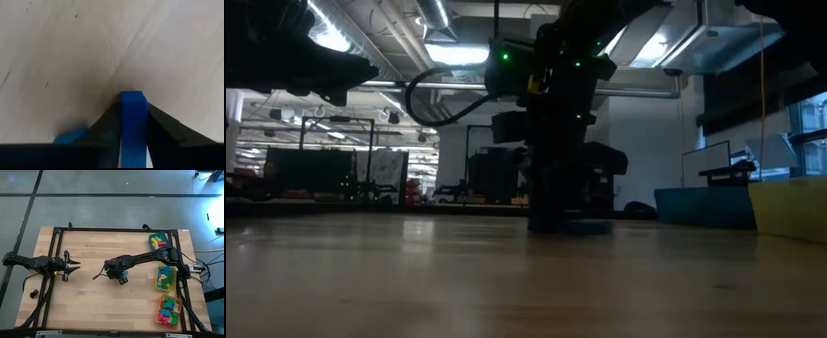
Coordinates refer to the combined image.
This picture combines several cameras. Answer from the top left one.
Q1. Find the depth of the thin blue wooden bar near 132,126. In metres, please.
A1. 0.087 m

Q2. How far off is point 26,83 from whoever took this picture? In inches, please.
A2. 4.0 in

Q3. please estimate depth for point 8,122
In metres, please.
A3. 0.105 m

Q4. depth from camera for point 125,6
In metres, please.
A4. 0.099 m

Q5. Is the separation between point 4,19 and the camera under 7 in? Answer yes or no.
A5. Yes

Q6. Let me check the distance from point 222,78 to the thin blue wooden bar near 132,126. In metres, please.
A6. 0.076 m

